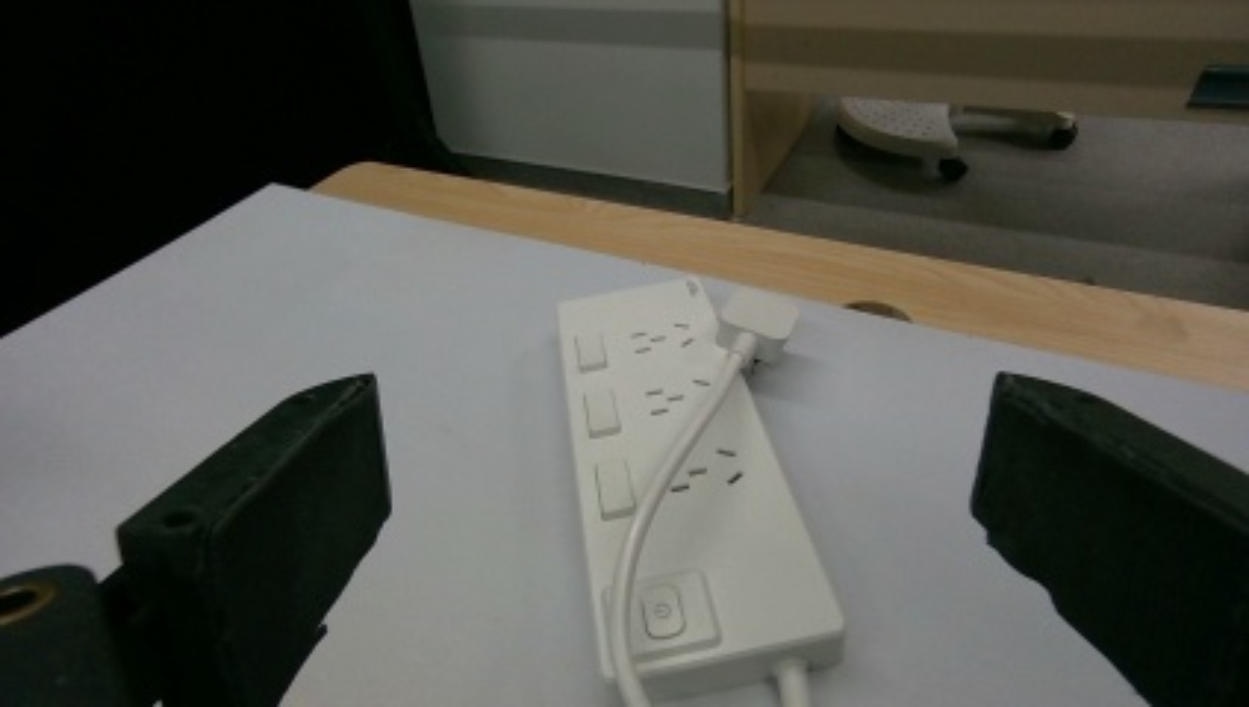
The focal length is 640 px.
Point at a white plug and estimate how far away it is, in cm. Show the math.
Position in the image: (755, 313)
Edge pixels: (724, 311), (787, 335)
Size in the image = √((787 - 724)² + (335 - 311)²) = 67 px
True size ≈ 3.3 cm
Distance = focal length · true size / size in the image = 640 · 3.3 / 67 = 31.5 cm
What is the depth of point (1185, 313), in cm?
36.6
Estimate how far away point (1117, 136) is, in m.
1.719
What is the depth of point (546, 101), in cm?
168.2
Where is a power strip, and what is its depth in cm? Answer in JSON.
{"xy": [734, 611], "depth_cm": 22.3}
